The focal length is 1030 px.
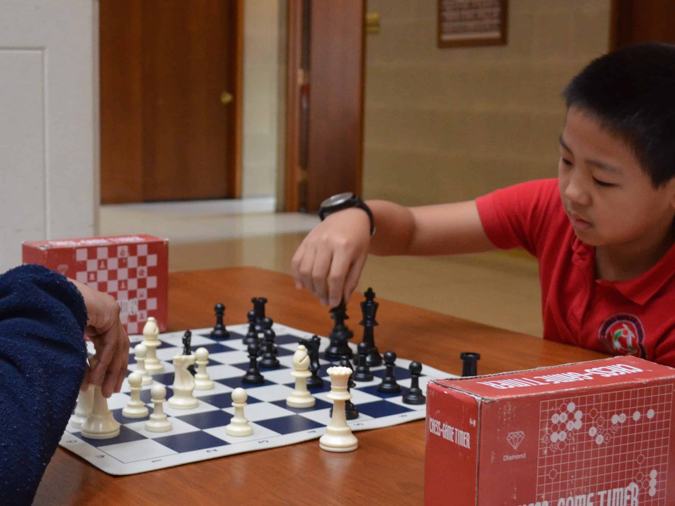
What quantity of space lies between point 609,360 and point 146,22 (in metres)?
7.57

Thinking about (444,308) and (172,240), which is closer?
(444,308)

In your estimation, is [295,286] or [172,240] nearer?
[295,286]

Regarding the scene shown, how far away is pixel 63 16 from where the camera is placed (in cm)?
271

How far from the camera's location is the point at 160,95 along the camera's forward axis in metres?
8.29

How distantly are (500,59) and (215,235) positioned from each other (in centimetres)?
207

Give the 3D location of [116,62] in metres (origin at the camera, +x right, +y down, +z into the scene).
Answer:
(-1.74, -1.51, 8.01)

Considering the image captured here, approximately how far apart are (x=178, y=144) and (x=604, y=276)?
7053 mm

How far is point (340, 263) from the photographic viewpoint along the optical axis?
5.00 ft

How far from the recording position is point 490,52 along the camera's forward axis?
20.6ft

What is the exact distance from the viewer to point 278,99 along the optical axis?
7.92m

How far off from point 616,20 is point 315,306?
4.15 meters

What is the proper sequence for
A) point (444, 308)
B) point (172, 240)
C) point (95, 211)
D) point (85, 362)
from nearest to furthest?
point (85, 362)
point (95, 211)
point (444, 308)
point (172, 240)

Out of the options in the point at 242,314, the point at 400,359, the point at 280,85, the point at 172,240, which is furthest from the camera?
the point at 280,85

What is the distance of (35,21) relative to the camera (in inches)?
105

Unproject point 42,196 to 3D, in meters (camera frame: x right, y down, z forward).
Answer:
(-0.82, -0.16, 2.80)

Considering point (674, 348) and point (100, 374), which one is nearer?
point (100, 374)

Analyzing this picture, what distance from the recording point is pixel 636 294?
158cm

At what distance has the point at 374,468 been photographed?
1022 mm

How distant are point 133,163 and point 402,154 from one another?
2450 millimetres

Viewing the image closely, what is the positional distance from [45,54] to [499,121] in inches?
155

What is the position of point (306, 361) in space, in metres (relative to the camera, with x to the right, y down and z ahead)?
(-0.04, 0.13, 1.23)

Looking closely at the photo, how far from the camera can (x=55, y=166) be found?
2.80 metres
